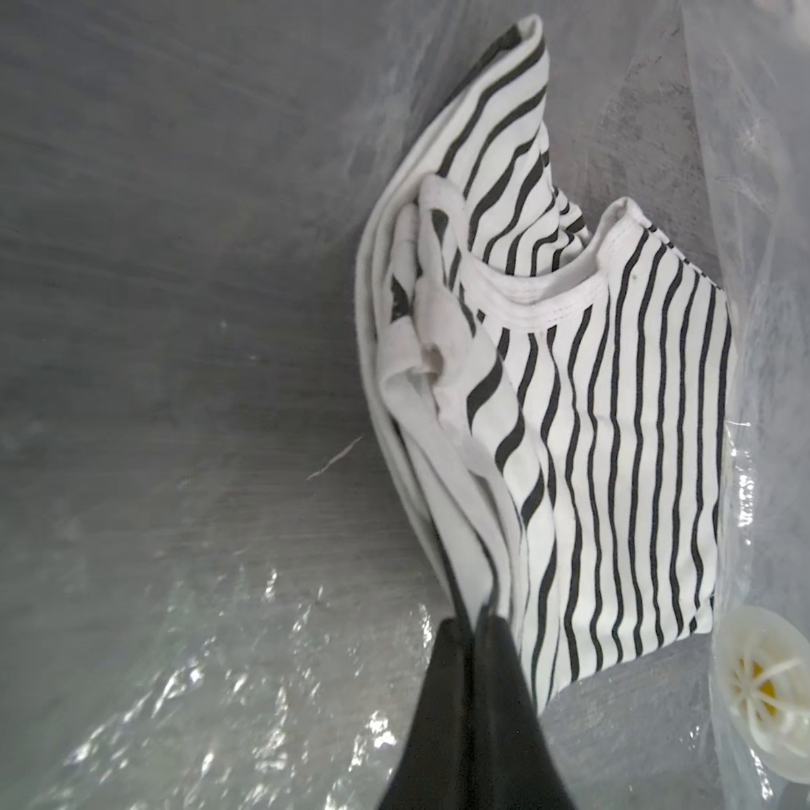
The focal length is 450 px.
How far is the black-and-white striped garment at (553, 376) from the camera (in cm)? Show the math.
True size ≈ 26.7 cm
Opposite edges: (434, 123), (676, 637)
Size in pixels = √((676 - 434)² + (637 - 123)²) = 568 px
Depth = focal length × true size / size in pixels = 450 × 26.7 / 568 = 21.2 cm
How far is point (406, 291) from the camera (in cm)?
13.1
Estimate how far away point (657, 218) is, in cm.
26.6
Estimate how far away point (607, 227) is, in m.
0.23
